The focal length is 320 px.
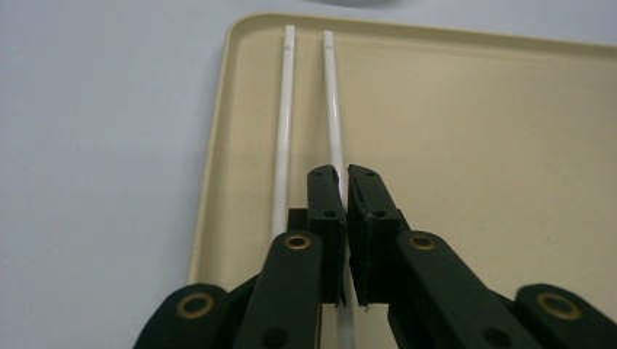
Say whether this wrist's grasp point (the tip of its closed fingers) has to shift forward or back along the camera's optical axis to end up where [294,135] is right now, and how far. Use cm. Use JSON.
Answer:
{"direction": "forward", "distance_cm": 5.2}

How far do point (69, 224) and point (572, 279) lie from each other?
207 millimetres

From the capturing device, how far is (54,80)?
0.552ft

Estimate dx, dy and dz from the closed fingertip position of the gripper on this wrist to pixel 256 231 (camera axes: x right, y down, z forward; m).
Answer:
(-0.031, 0.017, 0.015)

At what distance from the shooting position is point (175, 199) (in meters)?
0.134

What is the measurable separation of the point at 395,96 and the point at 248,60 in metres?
0.096

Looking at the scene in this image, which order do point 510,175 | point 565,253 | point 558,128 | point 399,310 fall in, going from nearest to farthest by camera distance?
point 399,310, point 565,253, point 510,175, point 558,128

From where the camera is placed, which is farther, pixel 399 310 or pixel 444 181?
pixel 444 181

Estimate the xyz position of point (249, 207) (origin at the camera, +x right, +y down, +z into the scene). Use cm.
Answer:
(-2.4, 1.4, 13.4)

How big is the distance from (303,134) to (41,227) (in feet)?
0.384

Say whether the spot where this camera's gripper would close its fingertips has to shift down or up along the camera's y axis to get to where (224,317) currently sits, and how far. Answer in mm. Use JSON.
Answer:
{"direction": "down", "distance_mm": 18}

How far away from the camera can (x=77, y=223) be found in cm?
12.1

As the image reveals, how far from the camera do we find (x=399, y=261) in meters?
0.070

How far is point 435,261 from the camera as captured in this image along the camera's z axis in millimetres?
65

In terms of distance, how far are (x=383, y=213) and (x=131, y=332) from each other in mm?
90

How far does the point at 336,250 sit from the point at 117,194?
0.102 m

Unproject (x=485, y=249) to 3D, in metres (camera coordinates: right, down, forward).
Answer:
(0.078, 0.033, 0.137)

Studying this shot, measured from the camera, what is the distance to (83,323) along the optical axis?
0.101 meters

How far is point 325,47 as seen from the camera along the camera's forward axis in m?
0.210

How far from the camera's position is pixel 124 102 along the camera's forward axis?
0.542ft

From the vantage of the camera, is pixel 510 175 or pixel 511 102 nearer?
pixel 510 175

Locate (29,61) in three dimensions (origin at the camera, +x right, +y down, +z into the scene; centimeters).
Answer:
(-15.5, -6.3, 17.5)

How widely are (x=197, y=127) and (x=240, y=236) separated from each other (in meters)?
0.069

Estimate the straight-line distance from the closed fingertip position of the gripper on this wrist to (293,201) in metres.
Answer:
0.024

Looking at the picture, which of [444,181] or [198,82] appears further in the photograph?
[198,82]

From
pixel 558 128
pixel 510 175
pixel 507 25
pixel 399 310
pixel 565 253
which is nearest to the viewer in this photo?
pixel 399 310

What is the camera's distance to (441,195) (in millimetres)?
153
